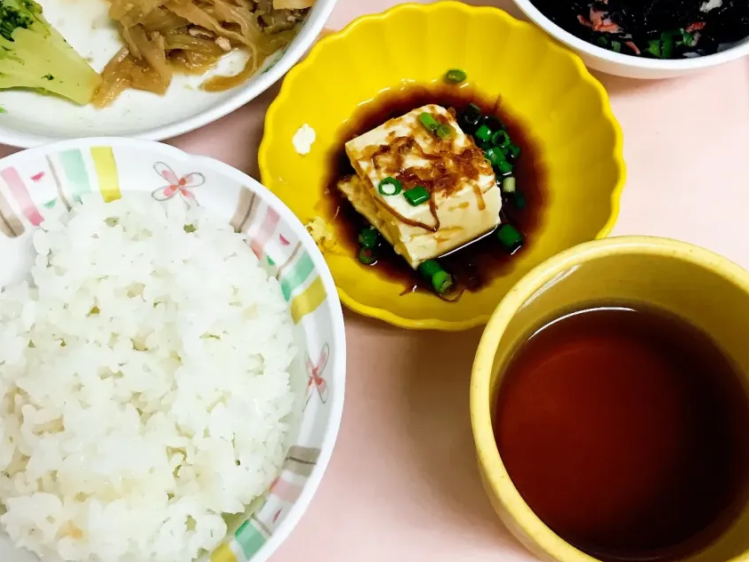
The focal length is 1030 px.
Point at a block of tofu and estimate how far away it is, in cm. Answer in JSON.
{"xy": [430, 170], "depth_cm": 34.0}
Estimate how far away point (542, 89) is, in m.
0.361
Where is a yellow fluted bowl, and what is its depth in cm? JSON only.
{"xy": [491, 75], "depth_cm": 37.0}
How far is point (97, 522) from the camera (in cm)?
27.7
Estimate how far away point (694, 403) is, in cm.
28.7
